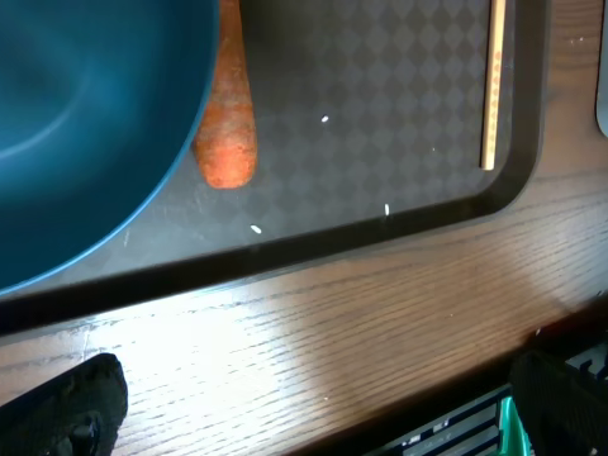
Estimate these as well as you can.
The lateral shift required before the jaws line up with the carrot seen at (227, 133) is 1.5 in to the left.
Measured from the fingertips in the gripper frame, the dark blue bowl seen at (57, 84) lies 4.3 in to the left, 2.0 in up and 4.3 in forward.
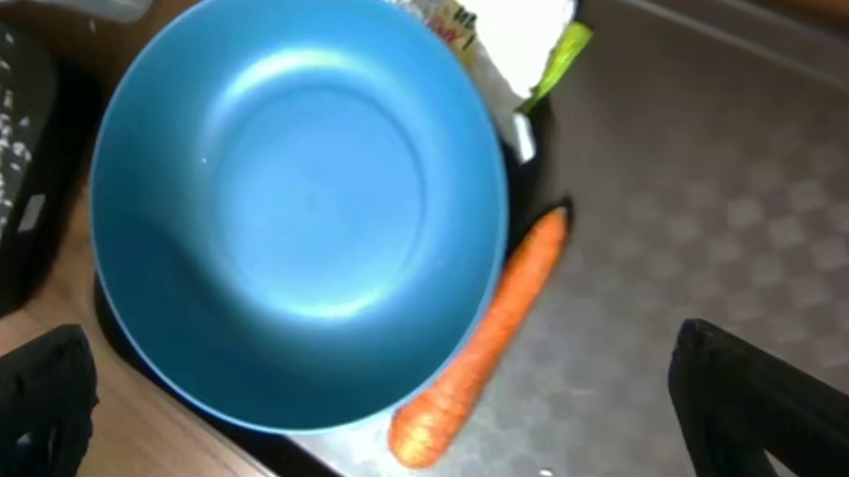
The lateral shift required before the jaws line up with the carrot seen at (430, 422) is 1.0 in to the right.
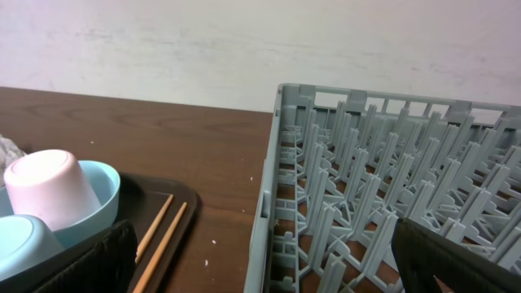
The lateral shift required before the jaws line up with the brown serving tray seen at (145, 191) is 6.0 in to the left.
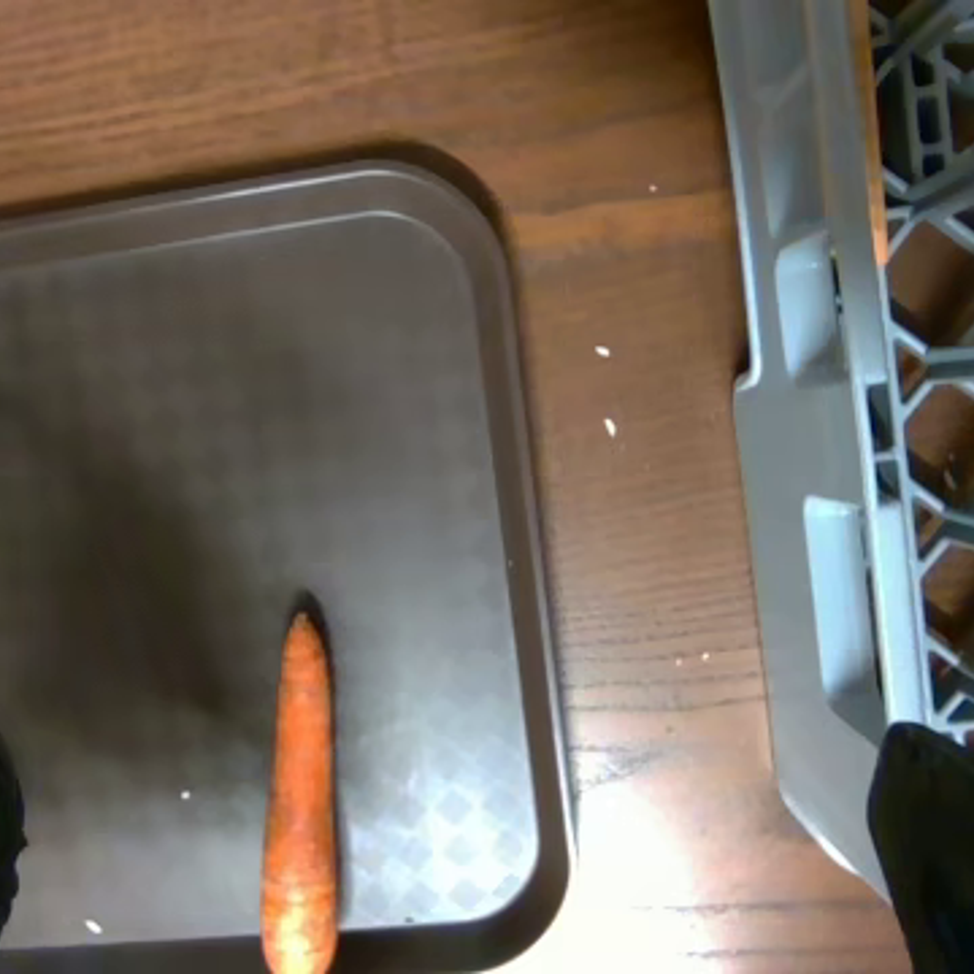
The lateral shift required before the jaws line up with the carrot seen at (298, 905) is 1.8 in to the left.
